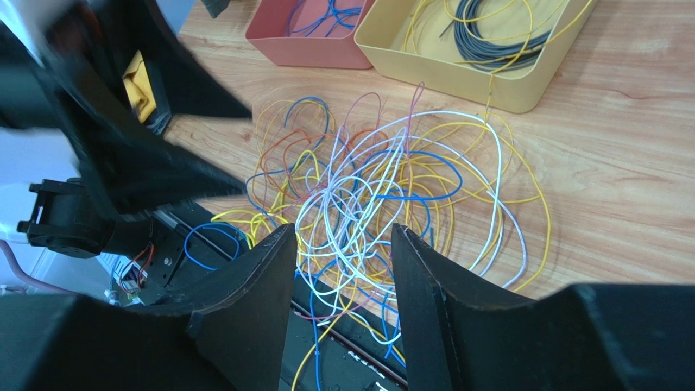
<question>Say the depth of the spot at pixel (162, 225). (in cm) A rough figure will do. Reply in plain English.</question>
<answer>About 51 centimetres from the camera.</answer>
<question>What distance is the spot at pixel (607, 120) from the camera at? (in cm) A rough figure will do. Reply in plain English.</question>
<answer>Somewhere near 27 centimetres.</answer>
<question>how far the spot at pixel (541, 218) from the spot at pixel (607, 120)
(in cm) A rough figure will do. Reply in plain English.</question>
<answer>Estimated: 9 centimetres.</answer>
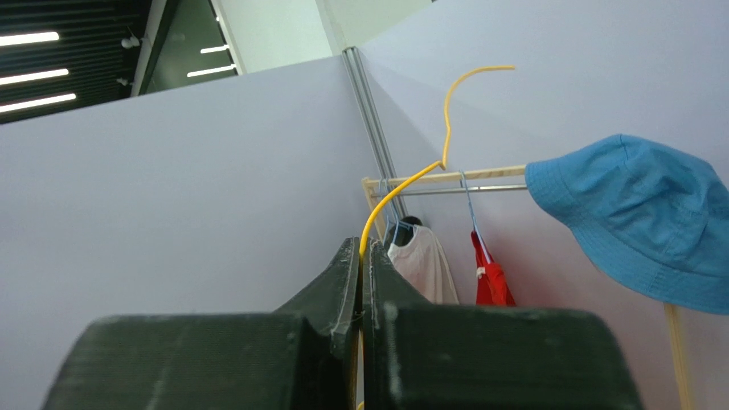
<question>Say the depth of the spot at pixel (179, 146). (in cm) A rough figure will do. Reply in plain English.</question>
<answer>About 77 centimetres from the camera.</answer>
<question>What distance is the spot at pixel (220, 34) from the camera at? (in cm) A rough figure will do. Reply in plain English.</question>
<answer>Somewhere near 303 centimetres.</answer>
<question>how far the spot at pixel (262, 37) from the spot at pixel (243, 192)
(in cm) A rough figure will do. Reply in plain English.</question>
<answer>Estimated: 198 centimetres.</answer>
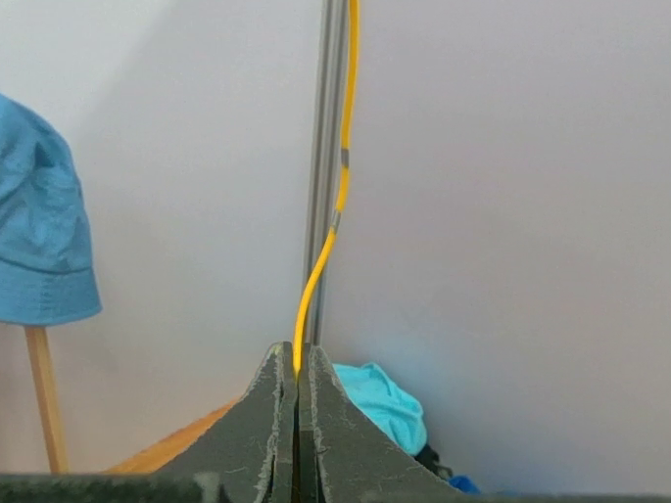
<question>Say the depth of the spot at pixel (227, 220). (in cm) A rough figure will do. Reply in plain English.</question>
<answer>About 94 centimetres from the camera.</answer>
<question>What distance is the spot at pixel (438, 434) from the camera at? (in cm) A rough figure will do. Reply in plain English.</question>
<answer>Somewhere near 102 centimetres.</answer>
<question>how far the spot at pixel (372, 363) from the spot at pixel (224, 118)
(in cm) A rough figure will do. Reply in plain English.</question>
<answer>Estimated: 48 centimetres.</answer>
